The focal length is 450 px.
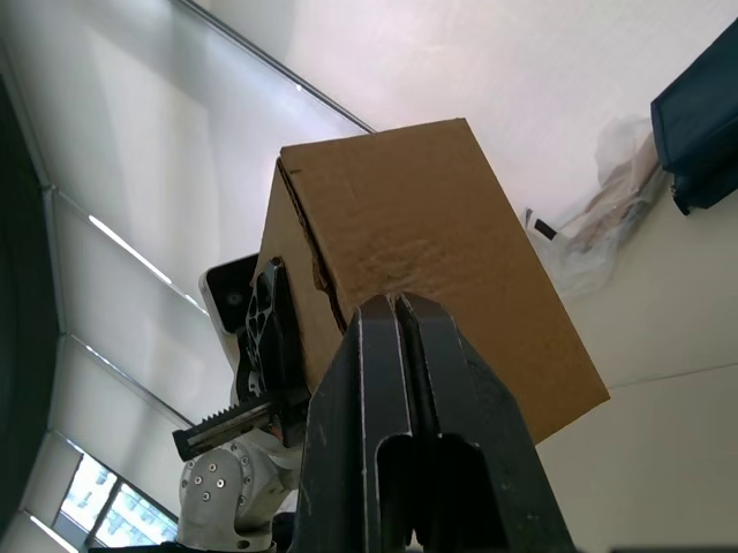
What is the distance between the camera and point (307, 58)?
857mm

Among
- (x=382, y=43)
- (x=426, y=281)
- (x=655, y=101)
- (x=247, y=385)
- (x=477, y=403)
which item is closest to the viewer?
(x=477, y=403)

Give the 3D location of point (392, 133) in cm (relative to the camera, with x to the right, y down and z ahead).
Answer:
(0.7, -4.4, 14.1)

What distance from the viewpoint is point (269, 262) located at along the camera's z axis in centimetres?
15.9

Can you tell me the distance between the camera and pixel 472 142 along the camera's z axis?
148 mm

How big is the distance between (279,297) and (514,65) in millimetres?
683

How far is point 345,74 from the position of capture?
844 millimetres

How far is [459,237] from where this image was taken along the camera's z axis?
0.437 feet

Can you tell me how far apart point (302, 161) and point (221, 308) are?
0.452 feet

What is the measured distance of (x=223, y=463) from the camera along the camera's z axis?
0.269 metres

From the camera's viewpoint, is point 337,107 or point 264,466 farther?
point 337,107

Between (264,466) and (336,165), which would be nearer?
(336,165)

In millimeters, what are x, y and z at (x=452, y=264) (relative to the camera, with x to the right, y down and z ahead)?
(24, -3, 129)

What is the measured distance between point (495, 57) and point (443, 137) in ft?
2.157

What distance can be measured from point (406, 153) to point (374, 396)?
0.307ft

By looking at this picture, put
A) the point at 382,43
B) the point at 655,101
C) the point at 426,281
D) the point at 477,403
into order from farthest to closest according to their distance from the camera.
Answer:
the point at 382,43
the point at 655,101
the point at 426,281
the point at 477,403

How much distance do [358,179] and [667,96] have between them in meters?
0.460

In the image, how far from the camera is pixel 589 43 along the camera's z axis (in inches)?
24.44

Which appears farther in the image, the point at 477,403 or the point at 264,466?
the point at 264,466

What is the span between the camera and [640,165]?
1.629 feet

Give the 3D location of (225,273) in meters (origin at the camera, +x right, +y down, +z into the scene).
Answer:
(-0.079, 0.000, 0.247)

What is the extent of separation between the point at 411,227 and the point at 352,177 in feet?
0.073

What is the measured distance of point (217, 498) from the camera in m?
0.265
